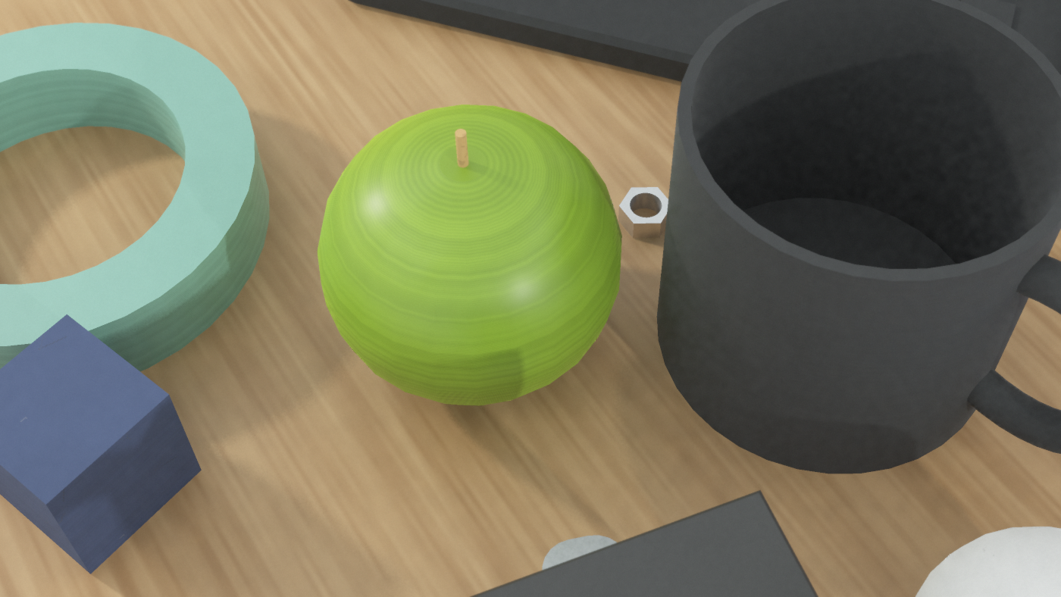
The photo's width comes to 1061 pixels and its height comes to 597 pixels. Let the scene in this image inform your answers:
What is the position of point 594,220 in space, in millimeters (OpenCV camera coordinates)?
(15, -18, 326)

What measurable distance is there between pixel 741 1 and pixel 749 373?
0.150 metres

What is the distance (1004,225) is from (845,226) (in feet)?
0.163

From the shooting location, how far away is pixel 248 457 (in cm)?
35.5

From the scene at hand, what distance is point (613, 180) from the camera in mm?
405

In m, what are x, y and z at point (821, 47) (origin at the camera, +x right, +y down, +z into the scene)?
(0.072, -0.062, 0.347)

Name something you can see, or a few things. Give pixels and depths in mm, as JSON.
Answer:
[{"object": "nut", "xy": [643, 201], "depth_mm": 397}]

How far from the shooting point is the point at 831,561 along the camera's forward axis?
33.6 centimetres

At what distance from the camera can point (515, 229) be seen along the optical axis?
0.314 metres

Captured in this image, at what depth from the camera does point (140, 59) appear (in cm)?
40.3

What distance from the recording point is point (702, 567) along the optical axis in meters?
0.257

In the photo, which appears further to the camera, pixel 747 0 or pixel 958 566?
pixel 747 0

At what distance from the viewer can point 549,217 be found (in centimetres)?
31.7

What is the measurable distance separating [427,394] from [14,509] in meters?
0.107

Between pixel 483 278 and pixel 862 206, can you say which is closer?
pixel 483 278

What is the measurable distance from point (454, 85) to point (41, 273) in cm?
13.2

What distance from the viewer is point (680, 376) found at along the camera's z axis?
35.8cm
